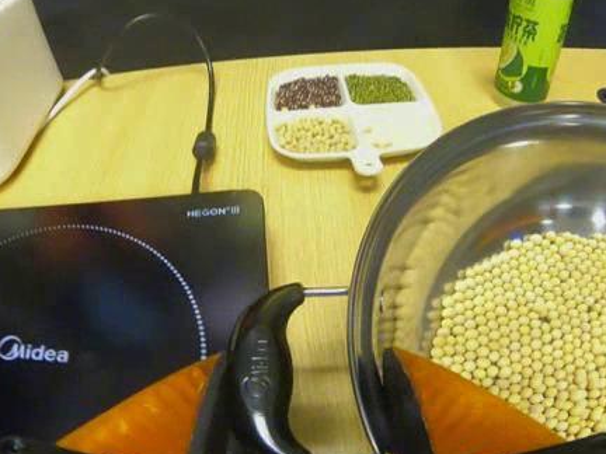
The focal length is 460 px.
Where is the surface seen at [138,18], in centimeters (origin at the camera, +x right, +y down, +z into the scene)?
(-21.6, -29.3, 48.7)

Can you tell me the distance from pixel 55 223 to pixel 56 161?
0.445ft

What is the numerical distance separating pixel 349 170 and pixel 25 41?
1.193 feet

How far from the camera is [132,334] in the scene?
0.691 feet

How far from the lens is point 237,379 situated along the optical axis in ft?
0.433

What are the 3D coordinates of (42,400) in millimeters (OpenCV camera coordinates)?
(-127, 101, 179)

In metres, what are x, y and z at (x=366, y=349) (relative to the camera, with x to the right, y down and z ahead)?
(0.021, 0.047, 0.145)

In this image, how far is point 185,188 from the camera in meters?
0.333

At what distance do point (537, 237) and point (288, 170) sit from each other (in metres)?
0.190

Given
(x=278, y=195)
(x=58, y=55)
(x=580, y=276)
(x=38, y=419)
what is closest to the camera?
(x=38, y=419)

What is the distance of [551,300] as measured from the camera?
0.215m

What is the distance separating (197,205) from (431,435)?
21.6 cm

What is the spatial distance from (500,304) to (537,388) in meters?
0.056

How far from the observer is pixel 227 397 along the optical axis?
128 millimetres

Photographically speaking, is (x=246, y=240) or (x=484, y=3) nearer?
(x=246, y=240)

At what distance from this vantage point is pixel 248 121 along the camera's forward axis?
1.280ft

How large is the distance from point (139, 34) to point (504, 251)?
524 mm

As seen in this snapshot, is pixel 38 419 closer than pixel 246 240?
Yes

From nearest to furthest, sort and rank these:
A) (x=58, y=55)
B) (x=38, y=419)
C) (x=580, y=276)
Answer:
1. (x=38, y=419)
2. (x=580, y=276)
3. (x=58, y=55)

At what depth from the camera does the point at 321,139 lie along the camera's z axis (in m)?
0.343

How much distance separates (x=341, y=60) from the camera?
0.464m

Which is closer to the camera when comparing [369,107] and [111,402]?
[111,402]

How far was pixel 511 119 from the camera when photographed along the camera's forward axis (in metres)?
0.214
